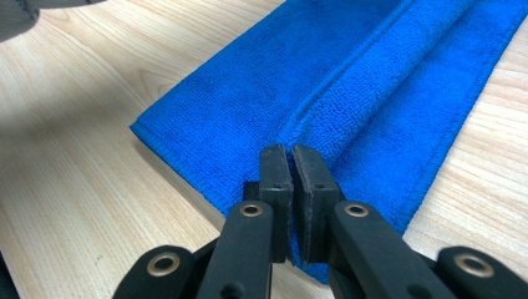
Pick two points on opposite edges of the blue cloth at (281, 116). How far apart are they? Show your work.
True size ~ 18.1 cm
Edges: (140, 116), (465, 116)
Size in the image = 465 - 140 = 325 px
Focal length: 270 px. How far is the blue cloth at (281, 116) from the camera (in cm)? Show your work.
Distance = focal length * true size / size in the image = 270 * 18.1 / 325 = 15.0 cm
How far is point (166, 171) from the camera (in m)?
0.156
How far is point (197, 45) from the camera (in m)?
0.217
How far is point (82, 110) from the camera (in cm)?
19.7
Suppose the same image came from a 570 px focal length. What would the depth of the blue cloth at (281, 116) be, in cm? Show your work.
Distance = focal length * true size / size in the image = 570 * 18.1 / 325 = 31.7 cm
